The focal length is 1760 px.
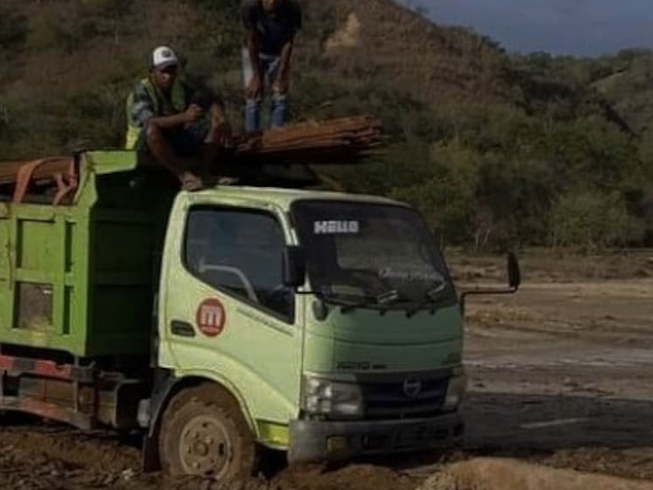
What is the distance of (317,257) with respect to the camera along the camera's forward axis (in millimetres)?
11595

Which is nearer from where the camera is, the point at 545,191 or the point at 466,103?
the point at 545,191

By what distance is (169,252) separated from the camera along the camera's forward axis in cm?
1212

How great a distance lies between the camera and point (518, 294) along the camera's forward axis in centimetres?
3484

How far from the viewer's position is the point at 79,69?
7347 cm

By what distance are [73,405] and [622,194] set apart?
49.8 metres

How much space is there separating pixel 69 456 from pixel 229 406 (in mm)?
2081

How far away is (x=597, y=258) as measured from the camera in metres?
50.4

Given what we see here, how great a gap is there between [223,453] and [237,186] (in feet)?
6.19

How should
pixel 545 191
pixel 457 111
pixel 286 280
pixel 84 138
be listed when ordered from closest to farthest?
pixel 286 280, pixel 84 138, pixel 545 191, pixel 457 111

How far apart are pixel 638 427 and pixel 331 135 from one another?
16.8 ft

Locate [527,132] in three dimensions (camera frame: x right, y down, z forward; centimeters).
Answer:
(765, -427, 6735)

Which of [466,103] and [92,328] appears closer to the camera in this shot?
[92,328]

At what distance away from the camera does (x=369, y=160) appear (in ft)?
44.4

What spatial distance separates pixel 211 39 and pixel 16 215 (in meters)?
62.5

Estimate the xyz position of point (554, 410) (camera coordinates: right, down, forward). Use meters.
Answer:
(2.21, 1.60, 17.10)

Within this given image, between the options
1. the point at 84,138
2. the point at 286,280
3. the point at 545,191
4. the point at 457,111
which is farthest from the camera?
the point at 457,111

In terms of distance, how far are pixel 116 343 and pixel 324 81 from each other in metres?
59.2

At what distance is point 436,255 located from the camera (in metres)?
12.4

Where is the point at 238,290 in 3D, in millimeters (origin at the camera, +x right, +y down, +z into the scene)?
(-588, 303, 11793)

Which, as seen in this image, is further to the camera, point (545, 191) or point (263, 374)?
point (545, 191)

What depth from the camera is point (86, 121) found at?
182 feet

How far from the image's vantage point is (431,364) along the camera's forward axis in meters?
12.0
